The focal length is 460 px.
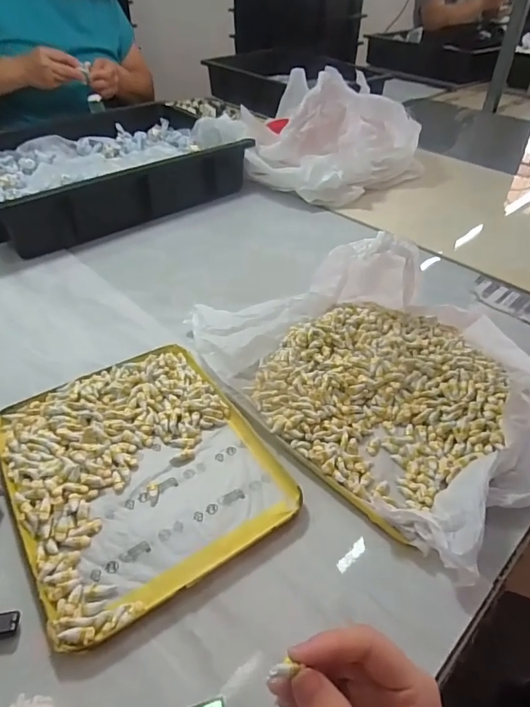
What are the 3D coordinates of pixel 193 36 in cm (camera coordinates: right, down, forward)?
(-28.2, -125.8, 184.0)

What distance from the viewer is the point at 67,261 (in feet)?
2.218

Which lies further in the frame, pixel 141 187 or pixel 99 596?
pixel 141 187

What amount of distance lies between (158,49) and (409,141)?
1.611 meters

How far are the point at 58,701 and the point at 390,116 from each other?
0.988 metres

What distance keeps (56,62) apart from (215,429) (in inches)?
37.63

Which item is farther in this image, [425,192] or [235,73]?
[235,73]

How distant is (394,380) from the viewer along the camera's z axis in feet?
1.510

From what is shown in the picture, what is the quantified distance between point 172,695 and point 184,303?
1.470ft

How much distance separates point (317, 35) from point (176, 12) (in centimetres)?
65.0

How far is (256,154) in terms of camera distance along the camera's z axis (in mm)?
806

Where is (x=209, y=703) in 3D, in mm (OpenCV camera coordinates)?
(-35, 217, 279)

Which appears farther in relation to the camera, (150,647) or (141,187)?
(141,187)

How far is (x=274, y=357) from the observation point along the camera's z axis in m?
0.487

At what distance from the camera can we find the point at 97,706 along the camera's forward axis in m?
0.279

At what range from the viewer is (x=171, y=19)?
1868 mm

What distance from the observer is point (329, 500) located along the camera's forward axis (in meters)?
0.380

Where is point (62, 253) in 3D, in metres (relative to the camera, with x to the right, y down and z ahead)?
(-0.303, -0.149, 0.690)

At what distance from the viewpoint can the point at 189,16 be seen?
181.2cm

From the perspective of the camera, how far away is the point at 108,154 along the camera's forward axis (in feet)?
2.908

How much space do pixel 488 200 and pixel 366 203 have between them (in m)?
1.640

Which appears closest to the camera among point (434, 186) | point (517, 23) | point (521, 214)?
point (434, 186)

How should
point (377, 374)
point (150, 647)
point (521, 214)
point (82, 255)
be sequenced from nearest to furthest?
point (150, 647)
point (377, 374)
point (82, 255)
point (521, 214)
